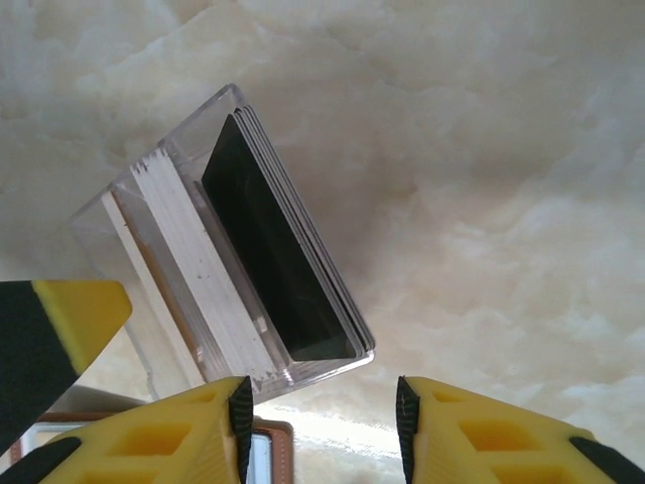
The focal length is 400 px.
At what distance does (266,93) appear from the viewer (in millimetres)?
193

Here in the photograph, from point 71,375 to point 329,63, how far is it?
0.166 metres

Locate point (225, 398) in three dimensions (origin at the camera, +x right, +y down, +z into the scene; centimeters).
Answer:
(-1.9, 3.0, 7.7)

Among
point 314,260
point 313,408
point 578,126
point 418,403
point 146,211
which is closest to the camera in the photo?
point 418,403

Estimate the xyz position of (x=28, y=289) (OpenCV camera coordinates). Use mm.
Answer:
(-96, 14, 128)

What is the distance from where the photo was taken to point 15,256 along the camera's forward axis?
23.4 cm

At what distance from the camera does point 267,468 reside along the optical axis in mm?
207

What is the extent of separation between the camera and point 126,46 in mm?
208

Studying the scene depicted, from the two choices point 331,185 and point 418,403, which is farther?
point 331,185

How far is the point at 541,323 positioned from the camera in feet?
0.571

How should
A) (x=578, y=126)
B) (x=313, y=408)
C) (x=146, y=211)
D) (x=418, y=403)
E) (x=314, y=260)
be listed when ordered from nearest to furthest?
(x=418, y=403), (x=314, y=260), (x=146, y=211), (x=578, y=126), (x=313, y=408)

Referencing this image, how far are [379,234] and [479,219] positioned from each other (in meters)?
0.045

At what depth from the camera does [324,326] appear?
12.0 centimetres

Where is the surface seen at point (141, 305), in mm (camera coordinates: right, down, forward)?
(-99, 32, 217)

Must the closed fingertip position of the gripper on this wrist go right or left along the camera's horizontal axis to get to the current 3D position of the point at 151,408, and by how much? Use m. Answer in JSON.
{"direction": "left", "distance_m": 0.033}

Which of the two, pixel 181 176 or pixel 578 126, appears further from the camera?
pixel 578 126

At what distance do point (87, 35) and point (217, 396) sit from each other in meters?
0.223

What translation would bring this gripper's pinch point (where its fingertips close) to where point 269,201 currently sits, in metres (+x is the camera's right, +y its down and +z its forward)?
(-0.017, -0.049, 0.026)

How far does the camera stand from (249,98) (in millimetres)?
195

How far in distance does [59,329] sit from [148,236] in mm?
42

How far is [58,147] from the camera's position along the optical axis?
22.2 centimetres

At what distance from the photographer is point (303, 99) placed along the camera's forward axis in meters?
0.190

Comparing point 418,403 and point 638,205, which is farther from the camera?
point 638,205

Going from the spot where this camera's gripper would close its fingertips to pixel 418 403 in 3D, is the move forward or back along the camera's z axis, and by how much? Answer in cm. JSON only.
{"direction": "back", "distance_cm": 1.7}

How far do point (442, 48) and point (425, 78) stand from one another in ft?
0.047

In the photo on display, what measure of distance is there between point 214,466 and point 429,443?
3.8 centimetres

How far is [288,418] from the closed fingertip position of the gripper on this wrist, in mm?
124
